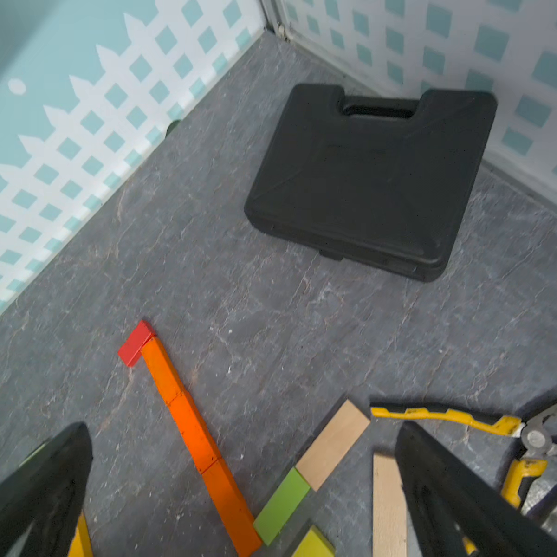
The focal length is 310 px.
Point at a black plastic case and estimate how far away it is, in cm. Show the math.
Position in the image: (370, 178)
Endpoints: (274, 133), (470, 194)
Apparent span = sqrt((470 - 274)^2 + (194 - 133)^2) = 205 px
Actual span: about 23.4 cm
Distance from the camera = focal length * actual span / apparent span = 310 * 23.4 / 205 = 35.4 cm
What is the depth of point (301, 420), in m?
0.364
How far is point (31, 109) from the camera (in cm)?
49.1
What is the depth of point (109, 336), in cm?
51.9
